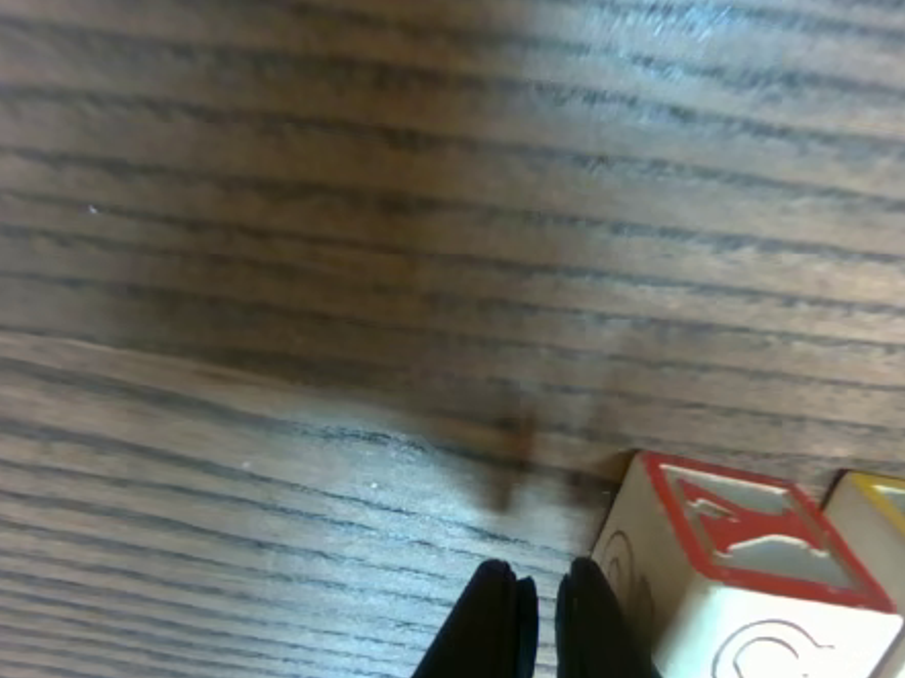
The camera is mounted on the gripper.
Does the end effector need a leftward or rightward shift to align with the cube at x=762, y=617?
Right.
